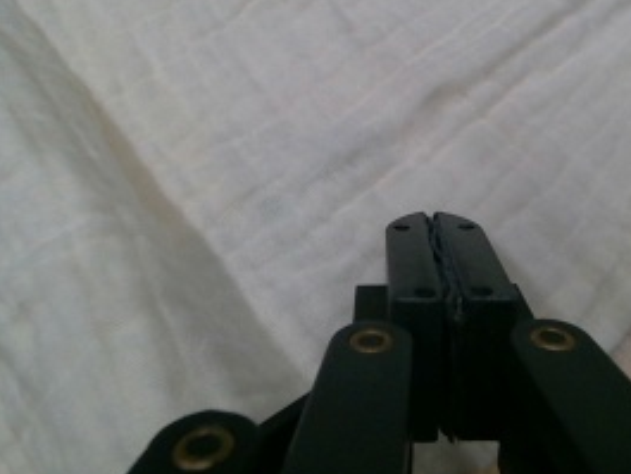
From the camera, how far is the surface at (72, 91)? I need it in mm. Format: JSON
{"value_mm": 146}
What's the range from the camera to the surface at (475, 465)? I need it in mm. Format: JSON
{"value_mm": 81}
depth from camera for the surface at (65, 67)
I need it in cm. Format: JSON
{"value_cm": 15.0}
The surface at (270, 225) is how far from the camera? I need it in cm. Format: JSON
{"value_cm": 12.4}
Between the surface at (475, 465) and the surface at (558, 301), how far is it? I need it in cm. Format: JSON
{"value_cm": 4.2}
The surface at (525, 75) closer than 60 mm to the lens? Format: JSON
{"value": false}
